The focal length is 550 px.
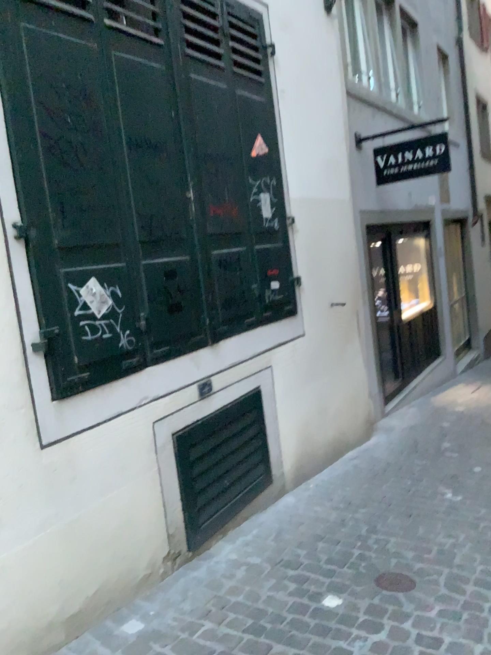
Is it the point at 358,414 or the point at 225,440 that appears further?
the point at 358,414

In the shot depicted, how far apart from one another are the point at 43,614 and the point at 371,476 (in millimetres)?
2577

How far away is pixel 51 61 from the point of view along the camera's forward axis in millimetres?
2174

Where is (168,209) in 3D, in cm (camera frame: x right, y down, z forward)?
(-38, -56, 276)

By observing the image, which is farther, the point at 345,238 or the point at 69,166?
the point at 345,238

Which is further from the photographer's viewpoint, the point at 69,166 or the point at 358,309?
the point at 358,309

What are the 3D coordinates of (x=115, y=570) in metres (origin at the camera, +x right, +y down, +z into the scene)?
(-0.56, 1.08, 2.37)

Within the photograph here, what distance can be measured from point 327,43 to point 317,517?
3.69 m

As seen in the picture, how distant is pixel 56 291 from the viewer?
2.16m

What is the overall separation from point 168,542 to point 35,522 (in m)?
0.82

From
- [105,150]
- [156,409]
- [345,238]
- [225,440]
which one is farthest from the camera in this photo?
[345,238]

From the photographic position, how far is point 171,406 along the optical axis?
275 cm

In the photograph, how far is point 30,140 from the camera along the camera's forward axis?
6.82 feet

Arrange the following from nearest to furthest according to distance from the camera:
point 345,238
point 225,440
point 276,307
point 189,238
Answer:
point 189,238, point 225,440, point 276,307, point 345,238

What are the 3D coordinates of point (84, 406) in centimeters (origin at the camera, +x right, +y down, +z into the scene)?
(-67, 36, 228)

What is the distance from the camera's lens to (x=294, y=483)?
12.4 ft

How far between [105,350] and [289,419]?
176 cm

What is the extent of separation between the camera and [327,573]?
2629 millimetres

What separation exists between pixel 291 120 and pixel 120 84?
5.70ft

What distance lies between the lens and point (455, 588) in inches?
97.4

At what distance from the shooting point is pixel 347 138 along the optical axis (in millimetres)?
4805

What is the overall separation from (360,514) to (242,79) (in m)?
2.78

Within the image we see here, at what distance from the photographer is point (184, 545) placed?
277 centimetres
